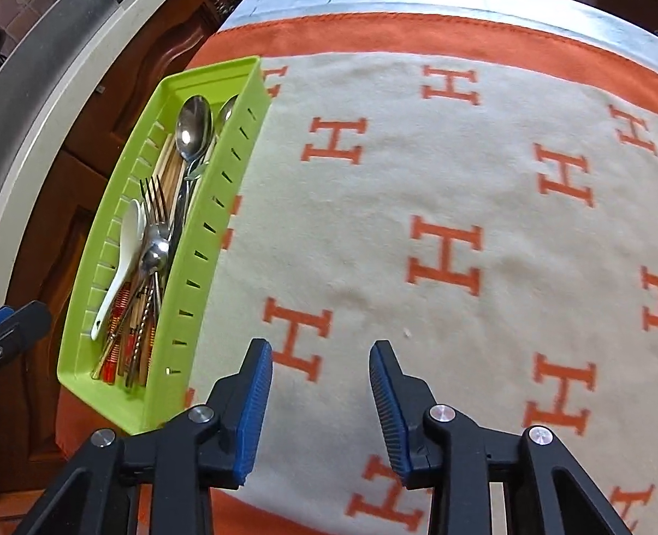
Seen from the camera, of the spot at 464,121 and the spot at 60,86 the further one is the spot at 60,86.
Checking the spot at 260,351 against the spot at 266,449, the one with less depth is the spot at 260,351.
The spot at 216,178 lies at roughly 220 mm from the camera.
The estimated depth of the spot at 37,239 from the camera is 289 mm.
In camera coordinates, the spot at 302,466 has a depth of 184 mm.
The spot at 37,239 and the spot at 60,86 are 195 mm apart.
